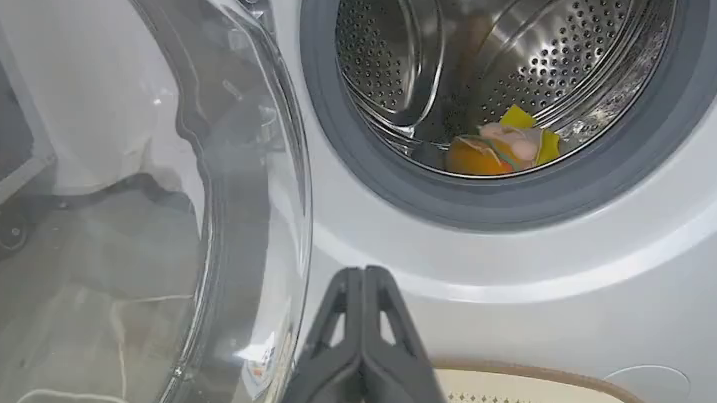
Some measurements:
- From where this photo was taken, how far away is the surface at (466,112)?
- ~81.7 cm
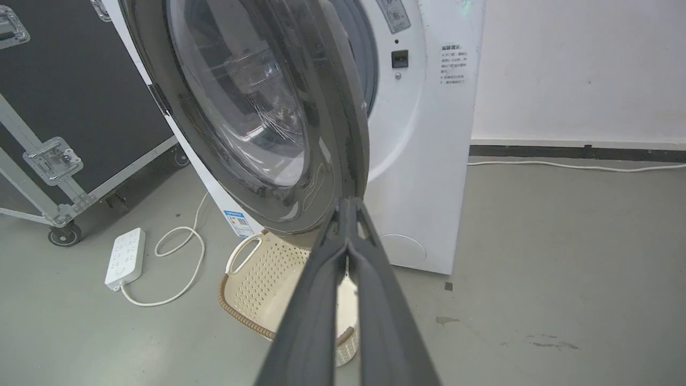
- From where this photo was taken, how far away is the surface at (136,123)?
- ~106.4 cm
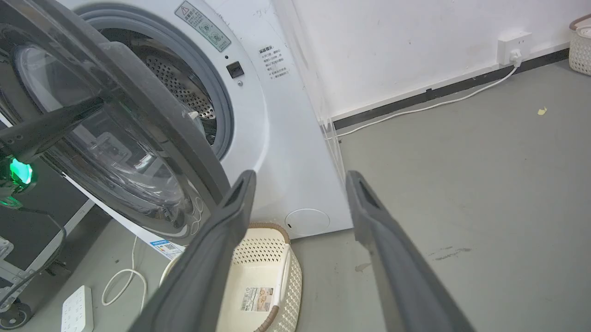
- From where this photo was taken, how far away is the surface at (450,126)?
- ~76.0 cm
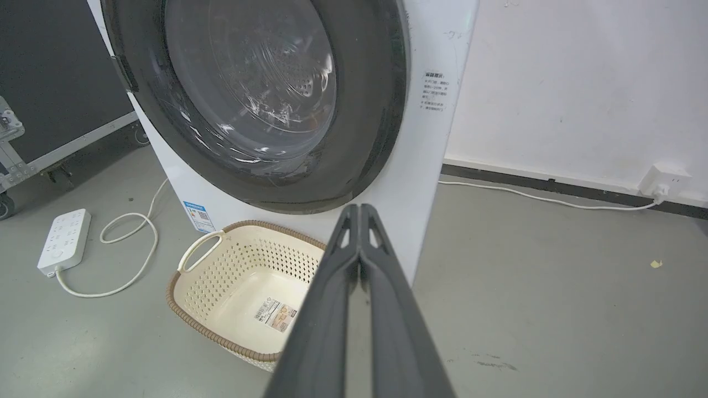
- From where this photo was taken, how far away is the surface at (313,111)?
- ~44.1 cm
